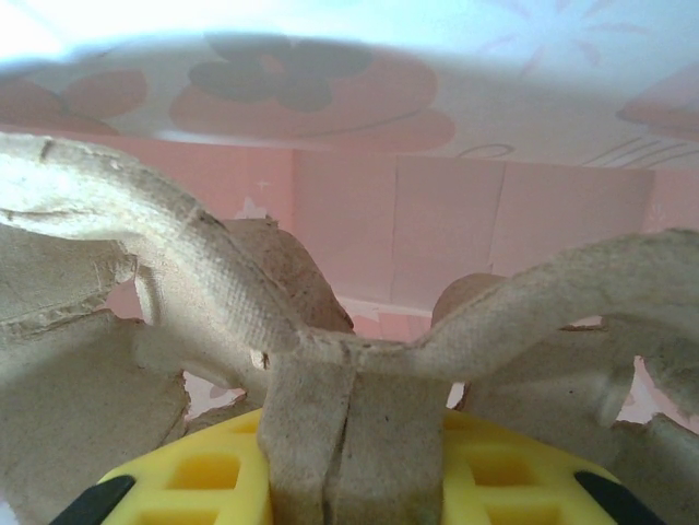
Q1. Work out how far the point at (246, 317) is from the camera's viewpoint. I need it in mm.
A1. 63 millimeters

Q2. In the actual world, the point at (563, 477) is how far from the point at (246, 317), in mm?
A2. 51 millimeters

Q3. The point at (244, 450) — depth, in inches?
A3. 2.8 inches

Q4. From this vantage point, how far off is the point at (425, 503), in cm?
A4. 6.0 centimeters

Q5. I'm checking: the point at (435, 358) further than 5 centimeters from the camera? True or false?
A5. True

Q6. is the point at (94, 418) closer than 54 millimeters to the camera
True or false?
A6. False

